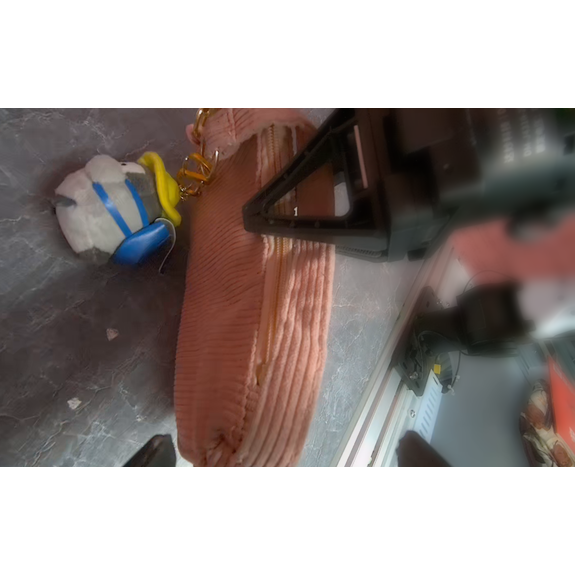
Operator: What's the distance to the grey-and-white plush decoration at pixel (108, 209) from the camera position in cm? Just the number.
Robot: 18.5
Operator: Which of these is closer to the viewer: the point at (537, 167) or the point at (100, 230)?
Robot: point at (537, 167)
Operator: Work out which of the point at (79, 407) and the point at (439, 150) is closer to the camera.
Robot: point at (439, 150)
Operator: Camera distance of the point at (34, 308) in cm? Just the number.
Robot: 18.6
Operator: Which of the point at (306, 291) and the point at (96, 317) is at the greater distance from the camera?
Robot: point at (96, 317)
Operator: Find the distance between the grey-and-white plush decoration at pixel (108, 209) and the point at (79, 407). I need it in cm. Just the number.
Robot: 12.8
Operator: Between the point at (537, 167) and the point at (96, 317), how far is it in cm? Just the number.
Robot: 26.6
